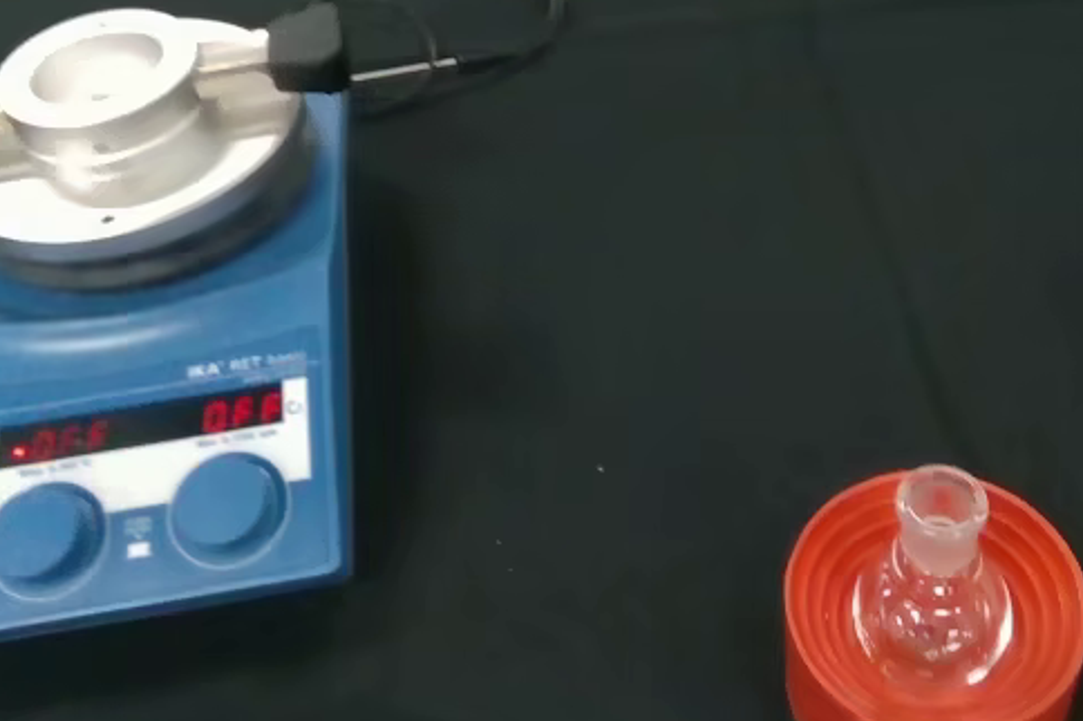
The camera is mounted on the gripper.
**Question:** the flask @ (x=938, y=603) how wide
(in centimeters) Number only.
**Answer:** 4.6

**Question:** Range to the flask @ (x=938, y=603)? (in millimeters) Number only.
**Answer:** 420

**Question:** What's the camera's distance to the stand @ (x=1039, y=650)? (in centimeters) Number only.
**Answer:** 42.4

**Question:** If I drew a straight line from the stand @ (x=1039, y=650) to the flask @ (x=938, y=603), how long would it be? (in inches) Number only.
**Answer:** 1.4

